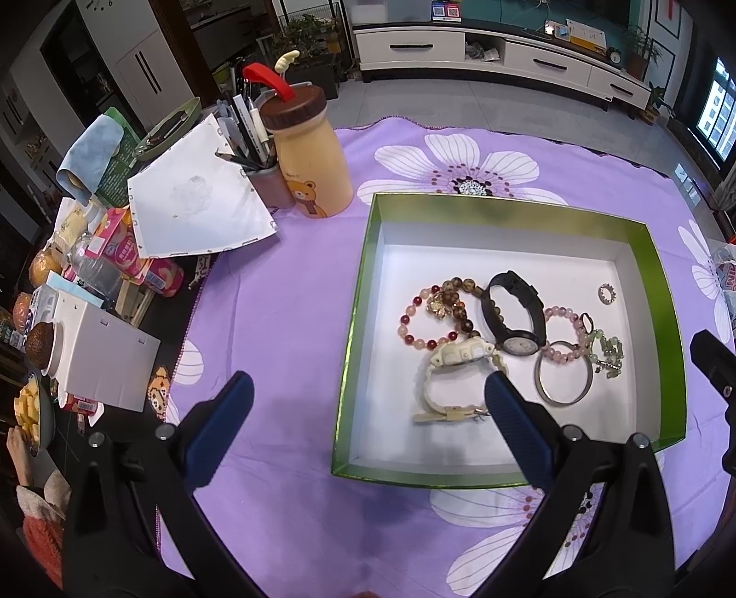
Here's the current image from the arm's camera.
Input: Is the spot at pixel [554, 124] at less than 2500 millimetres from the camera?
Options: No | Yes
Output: Yes
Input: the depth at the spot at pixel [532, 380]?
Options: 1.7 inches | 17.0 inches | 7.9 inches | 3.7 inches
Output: 7.9 inches
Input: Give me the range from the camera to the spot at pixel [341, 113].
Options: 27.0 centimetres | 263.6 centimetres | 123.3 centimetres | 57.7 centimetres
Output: 123.3 centimetres
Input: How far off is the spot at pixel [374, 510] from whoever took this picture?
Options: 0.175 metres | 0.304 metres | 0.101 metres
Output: 0.175 metres
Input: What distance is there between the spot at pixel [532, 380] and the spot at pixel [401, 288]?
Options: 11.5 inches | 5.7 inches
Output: 5.7 inches
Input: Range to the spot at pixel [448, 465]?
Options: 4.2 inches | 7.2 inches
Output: 7.2 inches
